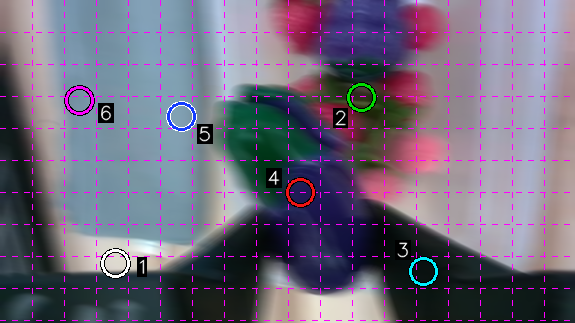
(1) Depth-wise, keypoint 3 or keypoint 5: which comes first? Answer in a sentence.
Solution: Keypoint 3 is closer.
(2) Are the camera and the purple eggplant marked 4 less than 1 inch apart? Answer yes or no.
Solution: no
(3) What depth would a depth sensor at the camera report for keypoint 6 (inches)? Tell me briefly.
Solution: Roughly 8.3 inches.
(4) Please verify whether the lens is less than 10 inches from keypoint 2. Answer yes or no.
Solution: yes
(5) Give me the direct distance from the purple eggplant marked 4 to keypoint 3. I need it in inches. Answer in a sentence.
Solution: It comes to 1.4 inches.
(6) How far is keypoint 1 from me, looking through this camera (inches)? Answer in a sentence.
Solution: The camera is 10.0 inches from keypoint 1.
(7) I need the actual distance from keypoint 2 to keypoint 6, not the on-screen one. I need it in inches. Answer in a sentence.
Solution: I get 7.9 inches.
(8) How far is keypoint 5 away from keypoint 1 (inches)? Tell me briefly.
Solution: Looks like 6.0 inches.
